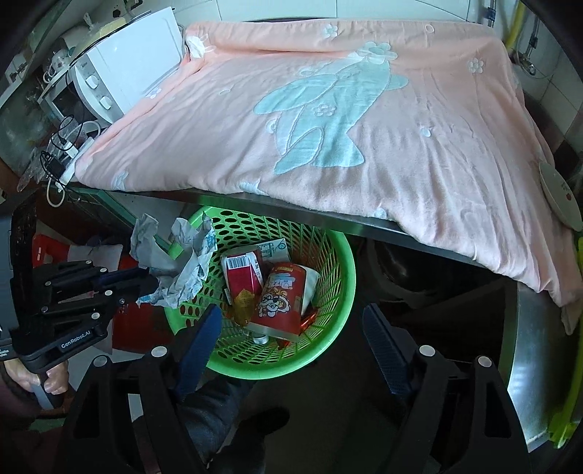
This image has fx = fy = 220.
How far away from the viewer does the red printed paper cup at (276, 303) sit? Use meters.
0.316
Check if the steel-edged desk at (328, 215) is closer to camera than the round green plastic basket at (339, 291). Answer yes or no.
yes
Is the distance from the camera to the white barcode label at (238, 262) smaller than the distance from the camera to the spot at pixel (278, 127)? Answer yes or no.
no
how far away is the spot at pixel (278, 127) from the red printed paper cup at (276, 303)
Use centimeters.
25.9
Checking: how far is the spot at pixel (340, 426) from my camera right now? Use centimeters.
70.5
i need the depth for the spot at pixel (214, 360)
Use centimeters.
24.8
